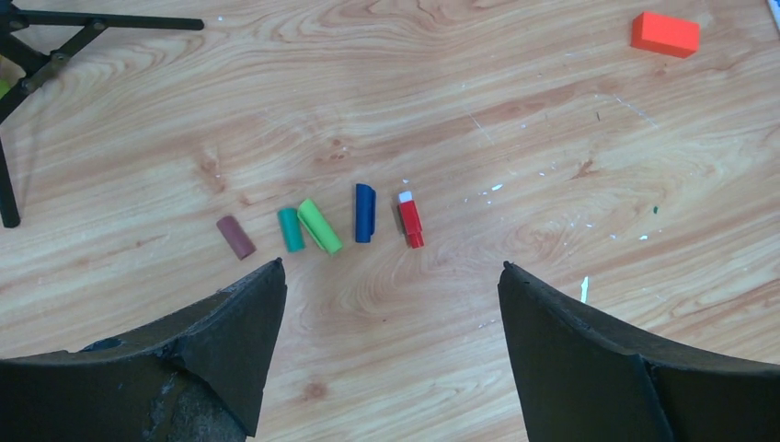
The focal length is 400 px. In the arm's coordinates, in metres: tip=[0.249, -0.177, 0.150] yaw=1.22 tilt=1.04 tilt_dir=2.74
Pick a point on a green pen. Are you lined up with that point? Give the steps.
Green pen: pixel (313, 220)
Spot straight below the gripper: (376, 278)
Offset right in the image ≈ -0.045 m
Offset up in the image ≈ 0.039 m
Image right, in the arm's axes = (cos(yaw), sin(yaw)) = (cos(1.22), sin(1.22)) = (0.344, 0.939)
Image up, in the arm's axes = (-sin(yaw), cos(yaw)) = (-0.939, 0.344)
Move = offset right · image right + offset up · image up = -0.045 · (0.344, 0.939) + 0.039 · (-0.939, 0.344) = (-0.052, -0.029) m
Goal = tip + move = (0.249, -0.177) + (-0.052, -0.029) = (0.197, -0.206) m
Distance to move = √((-0.052)² + (-0.029)²) = 0.060 m
Lined up (within 0.02 m)? 0.060 ≥ 0.02, so no
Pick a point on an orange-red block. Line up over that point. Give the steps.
Orange-red block: pixel (664, 34)
Spot straight below the gripper: (376, 278)
Offset right in the image ≈ 0.229 m
Offset up in the image ≈ 0.198 m
Image right, in the arm's axes = (cos(yaw), sin(yaw)) = (cos(1.22), sin(1.22)) = (0.344, 0.939)
Image up, in the arm's axes = (-sin(yaw), cos(yaw)) = (-0.939, 0.344)
Move = offset right · image right + offset up · image up = 0.229 · (0.344, 0.939) + 0.198 · (-0.939, 0.344) = (-0.107, 0.283) m
Goal = tip + move = (0.249, -0.177) + (-0.107, 0.283) = (0.142, 0.106) m
Distance to move = √((-0.107)² + 0.283²) = 0.303 m
Already lined up (within 0.02 m)? 0.303 ≥ 0.02, so no
